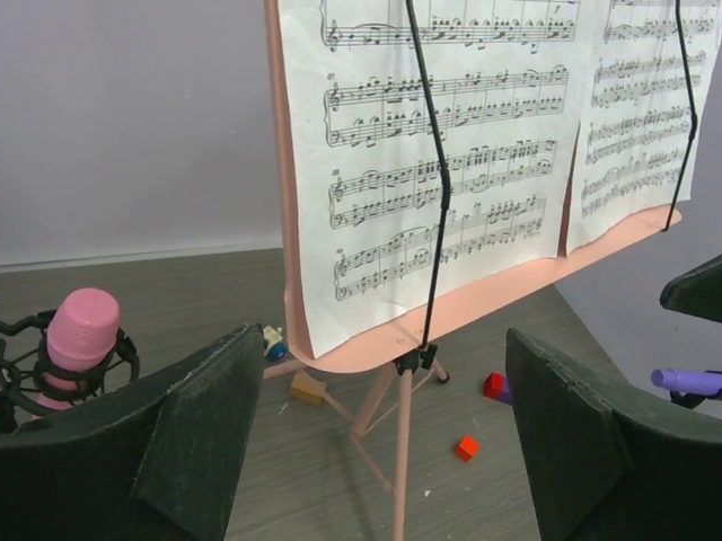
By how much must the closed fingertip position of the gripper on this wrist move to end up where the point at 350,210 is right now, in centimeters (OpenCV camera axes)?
(-1.2, -4.8, 8.8)

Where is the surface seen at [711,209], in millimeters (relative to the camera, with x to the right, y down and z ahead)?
(601, -106, 793)

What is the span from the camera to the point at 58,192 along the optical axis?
746 mm

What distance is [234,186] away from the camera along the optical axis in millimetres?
852

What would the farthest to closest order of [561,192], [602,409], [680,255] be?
1. [680,255]
2. [561,192]
3. [602,409]

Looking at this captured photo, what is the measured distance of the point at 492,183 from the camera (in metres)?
0.294

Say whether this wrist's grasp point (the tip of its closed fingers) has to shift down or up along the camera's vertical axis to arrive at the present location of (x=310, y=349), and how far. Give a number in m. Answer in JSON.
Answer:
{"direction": "down", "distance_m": 0.022}

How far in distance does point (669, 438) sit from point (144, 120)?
78.4 centimetres

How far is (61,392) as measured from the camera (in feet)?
1.315

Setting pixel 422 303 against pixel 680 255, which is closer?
pixel 422 303

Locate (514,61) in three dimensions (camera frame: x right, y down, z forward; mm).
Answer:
(86, -117, 267)

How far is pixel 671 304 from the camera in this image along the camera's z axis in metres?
0.221

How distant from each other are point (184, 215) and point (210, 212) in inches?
1.69

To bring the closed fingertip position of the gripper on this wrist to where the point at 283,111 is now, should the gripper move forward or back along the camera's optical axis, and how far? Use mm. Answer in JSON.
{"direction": "forward", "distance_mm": 50}

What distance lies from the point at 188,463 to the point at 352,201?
0.160 metres

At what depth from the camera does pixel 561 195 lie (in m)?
0.333

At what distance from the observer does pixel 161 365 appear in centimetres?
73.1

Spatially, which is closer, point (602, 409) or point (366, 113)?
point (602, 409)

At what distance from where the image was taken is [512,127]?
286 mm

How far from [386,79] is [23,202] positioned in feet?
2.366

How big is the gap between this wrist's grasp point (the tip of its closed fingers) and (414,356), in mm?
376

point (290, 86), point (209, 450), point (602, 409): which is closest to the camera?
point (602, 409)

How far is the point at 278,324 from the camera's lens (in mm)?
831

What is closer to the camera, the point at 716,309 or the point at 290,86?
the point at 290,86

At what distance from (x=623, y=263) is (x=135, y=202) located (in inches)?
36.07

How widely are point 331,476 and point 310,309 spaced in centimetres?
50.9

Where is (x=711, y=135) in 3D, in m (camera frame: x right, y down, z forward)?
(0.591, -0.228, 0.780)
